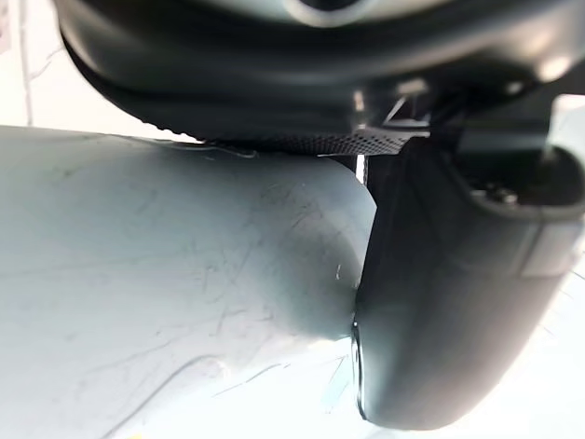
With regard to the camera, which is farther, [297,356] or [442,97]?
[297,356]

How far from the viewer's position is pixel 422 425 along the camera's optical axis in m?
0.062

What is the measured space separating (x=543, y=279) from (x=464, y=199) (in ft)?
0.060

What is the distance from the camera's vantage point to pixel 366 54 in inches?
1.72

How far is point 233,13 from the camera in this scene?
41 mm

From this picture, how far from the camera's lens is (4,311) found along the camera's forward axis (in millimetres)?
45

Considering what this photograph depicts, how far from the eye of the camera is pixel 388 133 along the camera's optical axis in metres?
0.061

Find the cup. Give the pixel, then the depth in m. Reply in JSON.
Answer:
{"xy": [160, 294], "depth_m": 0.056}

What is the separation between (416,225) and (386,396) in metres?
0.043

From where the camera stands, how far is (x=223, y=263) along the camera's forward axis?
0.204ft

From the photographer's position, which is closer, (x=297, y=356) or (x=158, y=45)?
(x=158, y=45)

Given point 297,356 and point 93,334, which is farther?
point 297,356

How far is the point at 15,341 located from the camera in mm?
44

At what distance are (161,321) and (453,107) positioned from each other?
6.6 centimetres

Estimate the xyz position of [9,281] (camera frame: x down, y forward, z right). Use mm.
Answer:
(10, 47, -46)

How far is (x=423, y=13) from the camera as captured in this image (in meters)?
0.038

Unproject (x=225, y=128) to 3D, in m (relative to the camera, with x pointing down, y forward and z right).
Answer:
(-0.020, 0.064, -0.015)

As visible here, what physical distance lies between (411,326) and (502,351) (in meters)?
0.017
